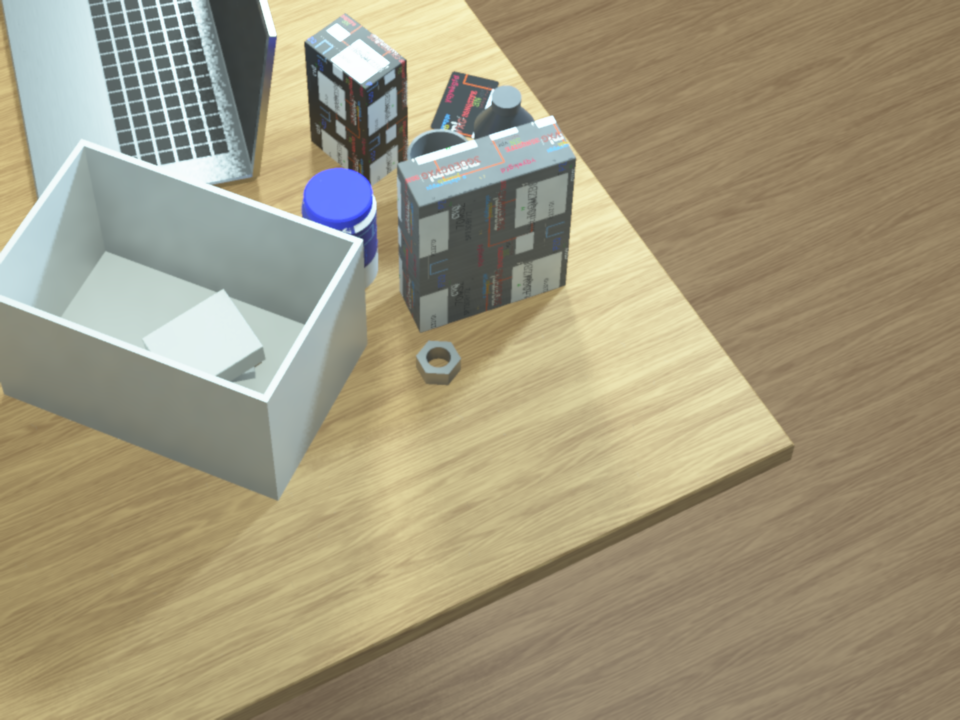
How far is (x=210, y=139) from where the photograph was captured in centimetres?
230.9

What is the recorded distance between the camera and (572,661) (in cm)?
300.6

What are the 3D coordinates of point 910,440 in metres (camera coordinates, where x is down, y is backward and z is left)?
(0.119, -3.223, -0.638)

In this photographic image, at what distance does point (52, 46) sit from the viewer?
2380 mm

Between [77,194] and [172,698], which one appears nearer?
[172,698]

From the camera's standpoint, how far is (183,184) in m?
2.077

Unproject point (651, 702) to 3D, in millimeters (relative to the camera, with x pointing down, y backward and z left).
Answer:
(468, -2973, -234)

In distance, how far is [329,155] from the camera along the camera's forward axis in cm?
231.2

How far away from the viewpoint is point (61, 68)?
236.2 cm

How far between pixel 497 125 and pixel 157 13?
0.467m

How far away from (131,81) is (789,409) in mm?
1285

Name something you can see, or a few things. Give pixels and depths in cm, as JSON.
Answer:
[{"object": "nut", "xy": [438, 353], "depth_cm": 216.0}, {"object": "card", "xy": [463, 103], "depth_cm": 235.8}]

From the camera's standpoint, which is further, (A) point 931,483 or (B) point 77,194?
(A) point 931,483

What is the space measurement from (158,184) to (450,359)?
0.332 meters

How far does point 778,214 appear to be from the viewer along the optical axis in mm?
3462

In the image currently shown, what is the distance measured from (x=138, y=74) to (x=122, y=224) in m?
0.251

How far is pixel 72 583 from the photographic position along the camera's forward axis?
6.615ft
